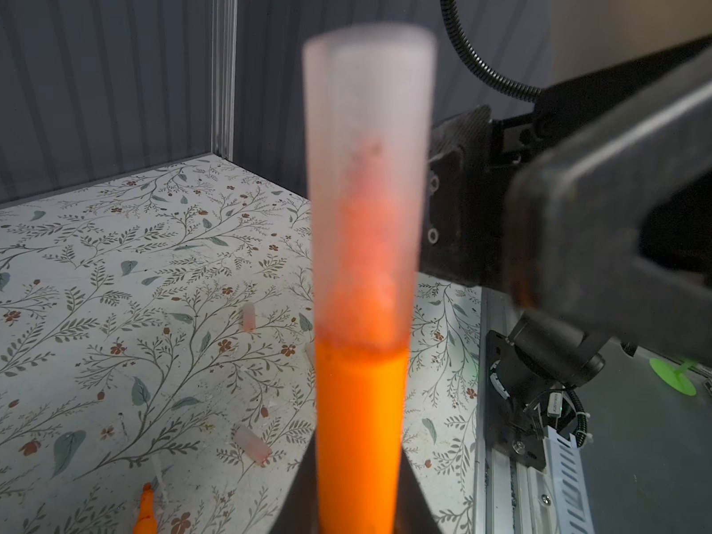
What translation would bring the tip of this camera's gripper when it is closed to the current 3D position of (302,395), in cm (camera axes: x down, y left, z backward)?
(8.5, 5.9, -24.5)

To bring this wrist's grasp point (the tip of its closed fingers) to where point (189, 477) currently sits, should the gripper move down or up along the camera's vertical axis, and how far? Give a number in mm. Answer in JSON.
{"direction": "down", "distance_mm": 118}

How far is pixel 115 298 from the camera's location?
363 mm

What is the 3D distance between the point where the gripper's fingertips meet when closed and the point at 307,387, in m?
0.272

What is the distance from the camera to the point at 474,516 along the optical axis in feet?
0.973

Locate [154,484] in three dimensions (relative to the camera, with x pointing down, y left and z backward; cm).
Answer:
(16.8, 16.7, -24.5)

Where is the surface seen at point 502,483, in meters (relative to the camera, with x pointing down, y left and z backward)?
(0.222, -0.160, -0.331)

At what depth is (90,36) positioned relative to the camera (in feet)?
1.535

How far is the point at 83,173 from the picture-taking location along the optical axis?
1.762ft

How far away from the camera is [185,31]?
1.965 feet

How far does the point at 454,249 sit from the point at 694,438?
0.638m

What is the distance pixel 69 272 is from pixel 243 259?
21.1cm

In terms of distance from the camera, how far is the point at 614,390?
496 mm

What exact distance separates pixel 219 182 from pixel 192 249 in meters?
0.234

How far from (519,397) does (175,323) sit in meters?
0.448

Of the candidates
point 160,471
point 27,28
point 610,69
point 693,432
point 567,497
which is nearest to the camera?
point 610,69

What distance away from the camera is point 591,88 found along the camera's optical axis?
0.292 ft

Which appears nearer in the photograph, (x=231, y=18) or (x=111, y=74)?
(x=111, y=74)

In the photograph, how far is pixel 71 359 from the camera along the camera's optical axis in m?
0.297

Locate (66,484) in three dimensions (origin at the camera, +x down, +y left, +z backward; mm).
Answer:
(158, 226, -230)

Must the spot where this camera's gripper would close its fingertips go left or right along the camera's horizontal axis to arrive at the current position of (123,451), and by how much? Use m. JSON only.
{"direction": "left", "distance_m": 0.199}

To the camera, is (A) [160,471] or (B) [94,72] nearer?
(A) [160,471]

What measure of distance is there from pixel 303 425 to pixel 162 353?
17.3 cm

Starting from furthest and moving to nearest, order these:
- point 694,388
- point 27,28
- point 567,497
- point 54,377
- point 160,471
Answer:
1. point 694,388
2. point 27,28
3. point 567,497
4. point 54,377
5. point 160,471

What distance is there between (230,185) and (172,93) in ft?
0.695

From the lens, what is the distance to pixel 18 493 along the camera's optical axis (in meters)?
0.219

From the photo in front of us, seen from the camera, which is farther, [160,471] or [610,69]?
[160,471]
